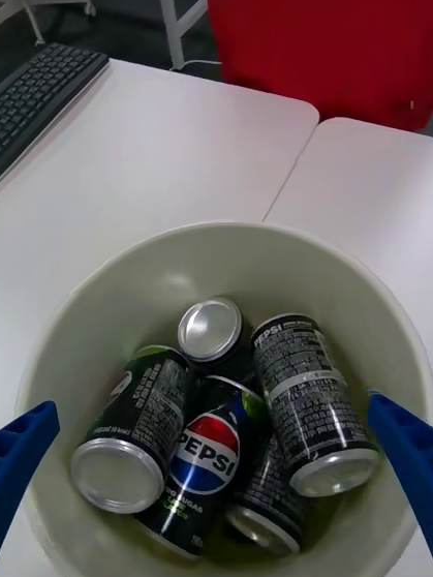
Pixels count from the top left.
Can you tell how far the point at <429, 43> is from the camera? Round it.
It's roughly 0.54m from the lens.

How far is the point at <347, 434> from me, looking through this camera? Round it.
Depth: 0.21m.

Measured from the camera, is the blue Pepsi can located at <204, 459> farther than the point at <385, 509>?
yes

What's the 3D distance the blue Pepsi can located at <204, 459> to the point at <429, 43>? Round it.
~0.59m

